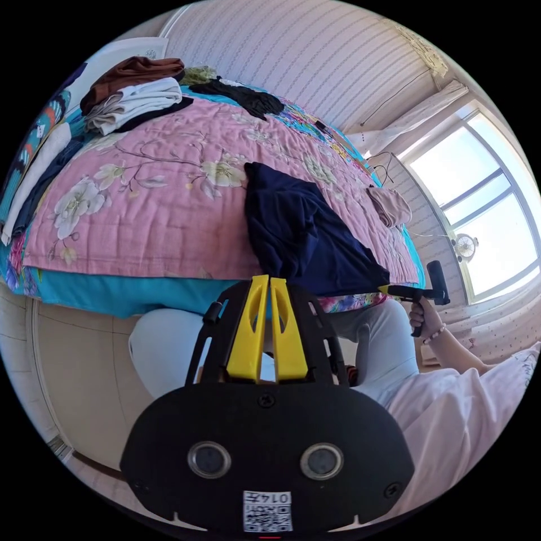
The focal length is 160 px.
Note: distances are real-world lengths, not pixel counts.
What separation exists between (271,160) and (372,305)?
59.3 cm

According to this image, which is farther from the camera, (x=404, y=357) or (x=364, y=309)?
(x=364, y=309)

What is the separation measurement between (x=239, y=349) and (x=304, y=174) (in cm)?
56.1

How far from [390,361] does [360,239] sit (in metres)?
0.375

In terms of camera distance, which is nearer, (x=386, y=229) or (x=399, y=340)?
(x=399, y=340)

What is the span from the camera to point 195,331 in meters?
0.211

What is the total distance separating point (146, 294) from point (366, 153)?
8.416ft

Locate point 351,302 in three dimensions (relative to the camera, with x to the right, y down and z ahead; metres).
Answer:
(0.232, 0.082, 0.430)

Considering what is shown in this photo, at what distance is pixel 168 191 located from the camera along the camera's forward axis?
0.710 ft

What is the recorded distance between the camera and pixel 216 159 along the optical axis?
0.939 ft

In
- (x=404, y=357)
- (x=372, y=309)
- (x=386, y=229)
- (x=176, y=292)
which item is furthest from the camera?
(x=386, y=229)

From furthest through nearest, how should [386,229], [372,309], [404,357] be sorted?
[386,229] → [372,309] → [404,357]

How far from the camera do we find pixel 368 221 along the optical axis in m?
0.556

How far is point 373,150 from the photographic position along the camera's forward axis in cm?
145.9

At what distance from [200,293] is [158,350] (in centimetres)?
10.6

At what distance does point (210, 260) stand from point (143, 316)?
13.9 cm

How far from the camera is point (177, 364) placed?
0.176m

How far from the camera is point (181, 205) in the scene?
22.3 cm

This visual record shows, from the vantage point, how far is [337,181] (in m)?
0.567

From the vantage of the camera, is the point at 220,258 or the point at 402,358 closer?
the point at 220,258

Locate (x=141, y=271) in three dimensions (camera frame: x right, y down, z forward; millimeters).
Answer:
(-188, -5, 181)

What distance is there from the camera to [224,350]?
6.7cm

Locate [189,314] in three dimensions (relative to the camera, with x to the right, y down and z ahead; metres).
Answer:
(-0.128, 0.061, 0.219)
